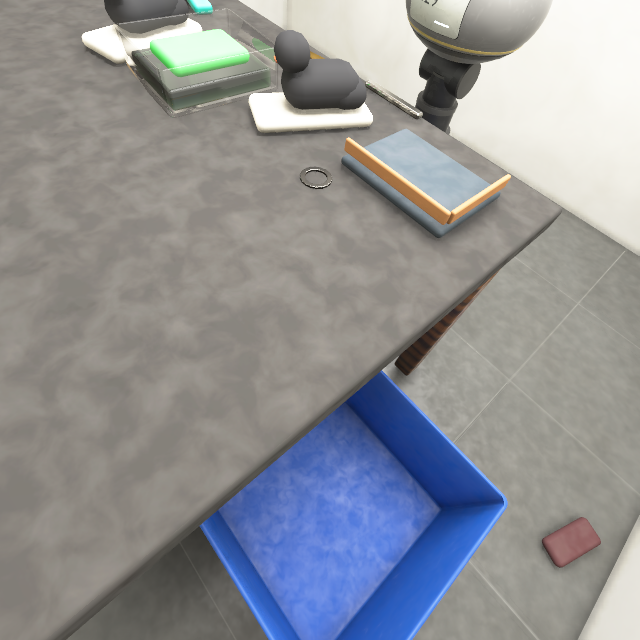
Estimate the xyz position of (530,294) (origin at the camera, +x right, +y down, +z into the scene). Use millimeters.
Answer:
(966, -117, 1582)

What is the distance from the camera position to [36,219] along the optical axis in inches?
21.30

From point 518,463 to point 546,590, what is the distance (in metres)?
0.34

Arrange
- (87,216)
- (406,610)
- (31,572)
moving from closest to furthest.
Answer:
(31,572)
(87,216)
(406,610)

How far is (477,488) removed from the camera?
32.93 inches

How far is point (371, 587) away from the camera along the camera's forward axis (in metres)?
0.95

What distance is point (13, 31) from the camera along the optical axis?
0.84 meters

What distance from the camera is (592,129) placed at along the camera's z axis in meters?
1.67

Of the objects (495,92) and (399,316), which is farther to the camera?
(495,92)

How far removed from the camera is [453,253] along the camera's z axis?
0.60m

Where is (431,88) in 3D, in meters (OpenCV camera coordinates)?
(0.316, -0.657, 0.978)

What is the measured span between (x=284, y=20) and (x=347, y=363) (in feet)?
10.95

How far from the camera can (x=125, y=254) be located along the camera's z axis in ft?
1.72

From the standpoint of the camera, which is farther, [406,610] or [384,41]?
[384,41]

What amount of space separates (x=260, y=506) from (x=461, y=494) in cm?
57.0

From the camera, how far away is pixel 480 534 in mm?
736

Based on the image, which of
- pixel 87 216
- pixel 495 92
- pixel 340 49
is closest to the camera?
pixel 87 216

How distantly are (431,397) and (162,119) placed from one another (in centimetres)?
115.8

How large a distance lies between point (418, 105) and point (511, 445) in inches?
45.50

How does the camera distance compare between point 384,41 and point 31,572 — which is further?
point 384,41

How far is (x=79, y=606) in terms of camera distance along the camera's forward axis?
12.33 inches

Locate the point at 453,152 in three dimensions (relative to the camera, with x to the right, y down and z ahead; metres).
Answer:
(0.294, -0.369, 0.759)

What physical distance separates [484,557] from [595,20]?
2.15 m
